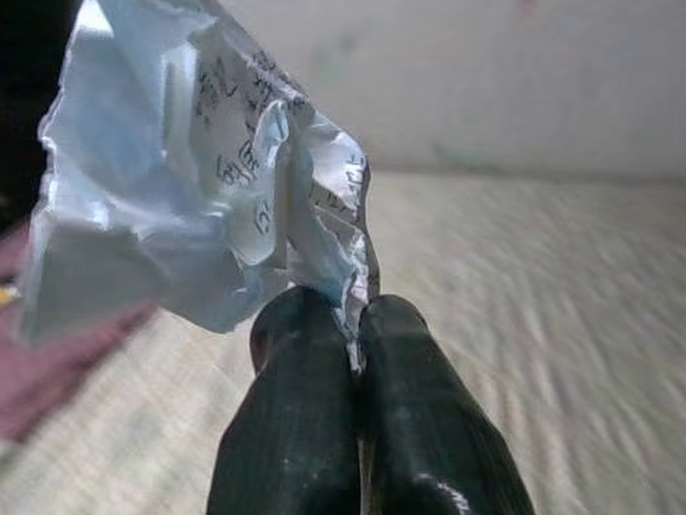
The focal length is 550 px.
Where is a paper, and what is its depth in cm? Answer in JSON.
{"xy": [201, 189], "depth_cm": 9.3}
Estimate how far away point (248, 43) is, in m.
0.101
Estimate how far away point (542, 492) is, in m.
0.539
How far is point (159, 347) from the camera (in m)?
0.775
